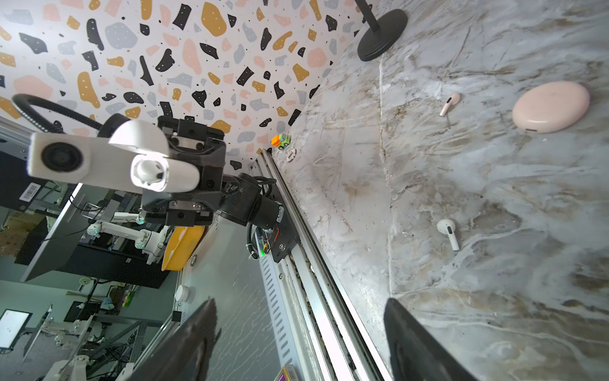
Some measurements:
Operator: How far forward until the jaws are level with the closed pink case at (551, 107)? Reply in plain English.
Robot: The remaining forward travel before the fingers are even with the closed pink case at (551, 107) is 149 mm.
Operator: Should the TCP slide left or right to align with the pink earbud at (449, 102)? Reply in plain English.
Robot: To grasp the pink earbud at (449, 102), the jaws have to slide right.
Operator: Calculate the tool-frame translation, excluding approach, that aligns the gripper with the closed pink case at (551, 107). Reply in plain English.
Robot: Aiming the tool tip at the closed pink case at (551, 107) without moving forward requires 241 mm to the right and 61 mm up.
Operator: need to line the fingers up with the loose white earbud at (448, 232), which way, left or right? Reply in plain English.
Robot: In the photo, the loose white earbud at (448, 232) is found to the right of the gripper.
